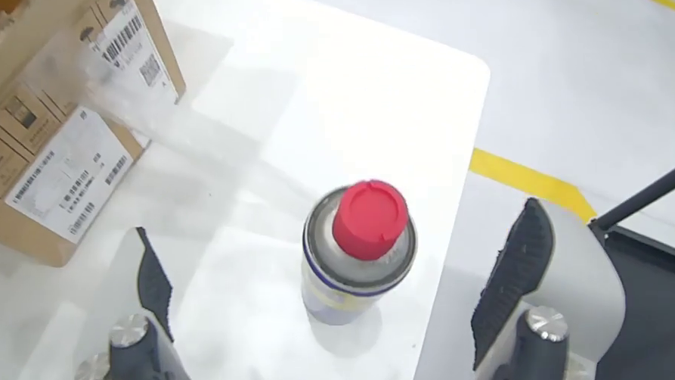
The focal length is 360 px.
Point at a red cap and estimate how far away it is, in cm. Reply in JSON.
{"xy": [373, 215], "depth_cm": 17.0}
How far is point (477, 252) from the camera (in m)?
1.037
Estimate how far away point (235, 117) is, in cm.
41.2
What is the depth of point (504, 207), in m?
1.109
